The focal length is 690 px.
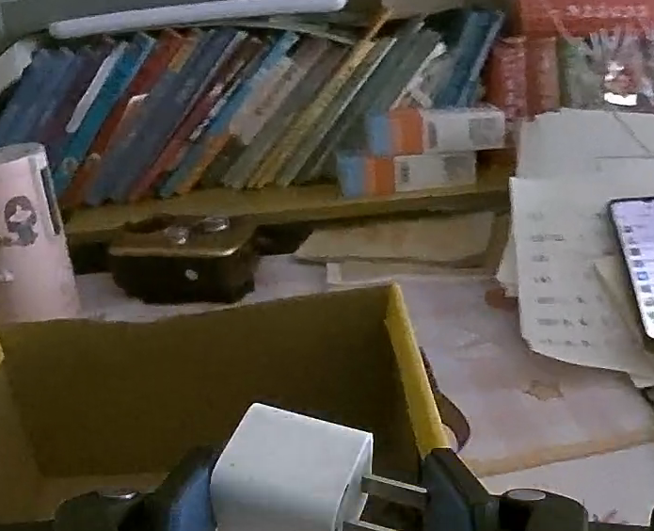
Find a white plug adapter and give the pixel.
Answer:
(293,486)

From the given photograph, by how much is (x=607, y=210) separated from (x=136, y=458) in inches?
16.47

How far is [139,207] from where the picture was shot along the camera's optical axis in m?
0.758

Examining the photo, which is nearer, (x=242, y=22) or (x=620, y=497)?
(x=620, y=497)

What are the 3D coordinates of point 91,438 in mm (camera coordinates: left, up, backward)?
(143, -104, -404)

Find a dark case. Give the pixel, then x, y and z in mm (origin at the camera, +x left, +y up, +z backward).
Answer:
(180, 255), at (128, 9, -608)

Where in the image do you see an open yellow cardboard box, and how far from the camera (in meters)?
(406, 330), 0.336 meters

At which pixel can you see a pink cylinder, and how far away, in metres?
(15, 236), 0.557 metres

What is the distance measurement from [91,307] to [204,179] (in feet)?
0.711

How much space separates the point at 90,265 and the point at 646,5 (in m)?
0.701

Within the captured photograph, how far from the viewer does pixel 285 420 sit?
135 mm

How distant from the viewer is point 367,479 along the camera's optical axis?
12.7 cm

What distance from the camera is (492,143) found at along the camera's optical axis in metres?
0.729

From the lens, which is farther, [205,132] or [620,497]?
[205,132]

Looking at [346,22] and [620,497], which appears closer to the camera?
[620,497]

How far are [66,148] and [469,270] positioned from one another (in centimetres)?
45.6

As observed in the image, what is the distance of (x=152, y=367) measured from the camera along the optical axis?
1.263 ft

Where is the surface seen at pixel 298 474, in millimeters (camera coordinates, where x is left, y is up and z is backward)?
(5, -38, -124)

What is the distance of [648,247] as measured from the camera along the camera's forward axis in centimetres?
51.2

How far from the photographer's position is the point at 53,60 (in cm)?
70.9

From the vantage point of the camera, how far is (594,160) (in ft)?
1.960
